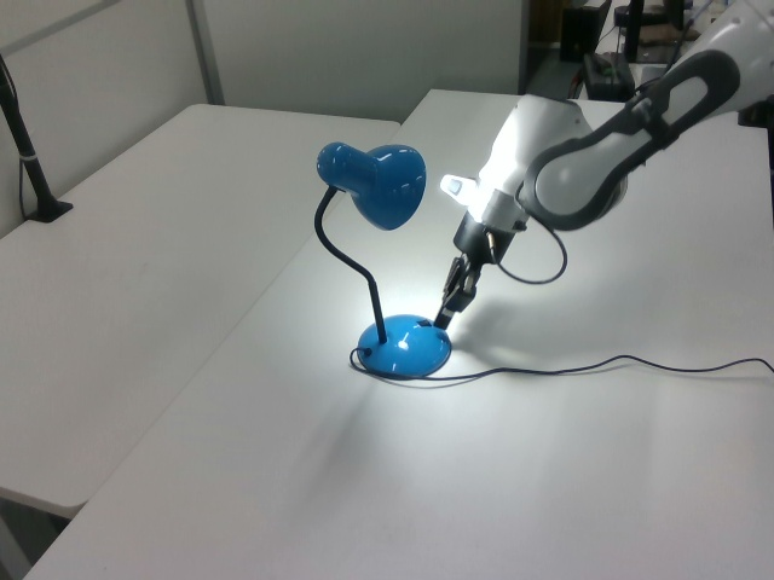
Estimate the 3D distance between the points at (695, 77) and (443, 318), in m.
0.46
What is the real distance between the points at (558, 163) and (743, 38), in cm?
22.7
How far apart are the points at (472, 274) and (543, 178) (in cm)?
20.4
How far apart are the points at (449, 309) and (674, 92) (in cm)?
40.7
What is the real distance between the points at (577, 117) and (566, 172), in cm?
12.8
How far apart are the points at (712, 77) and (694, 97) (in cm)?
2.5
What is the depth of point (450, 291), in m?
1.03
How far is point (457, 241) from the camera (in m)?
1.00
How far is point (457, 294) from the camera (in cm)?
98.7
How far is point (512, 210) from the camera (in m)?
0.96
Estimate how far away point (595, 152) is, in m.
0.82
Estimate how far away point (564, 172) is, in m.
0.82
